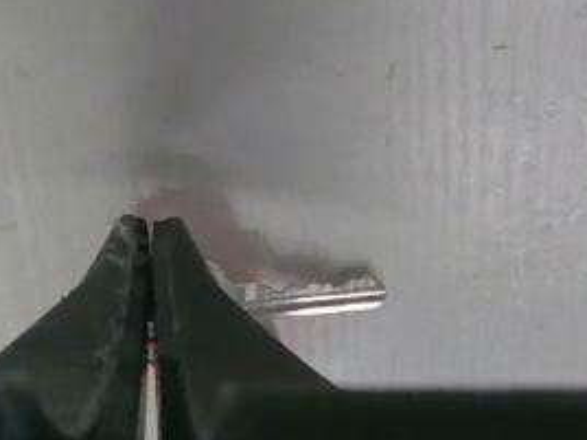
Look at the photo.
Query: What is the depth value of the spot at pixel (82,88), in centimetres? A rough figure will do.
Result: Close to 16 cm.
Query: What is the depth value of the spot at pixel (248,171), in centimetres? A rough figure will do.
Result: Close to 17 cm.
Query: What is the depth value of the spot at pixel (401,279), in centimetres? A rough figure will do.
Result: Close to 18 cm.
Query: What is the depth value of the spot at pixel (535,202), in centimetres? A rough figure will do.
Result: Close to 17 cm.
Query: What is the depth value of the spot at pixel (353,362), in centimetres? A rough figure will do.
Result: Close to 19 cm.
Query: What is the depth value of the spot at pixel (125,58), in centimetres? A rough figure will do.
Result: Close to 16 cm.
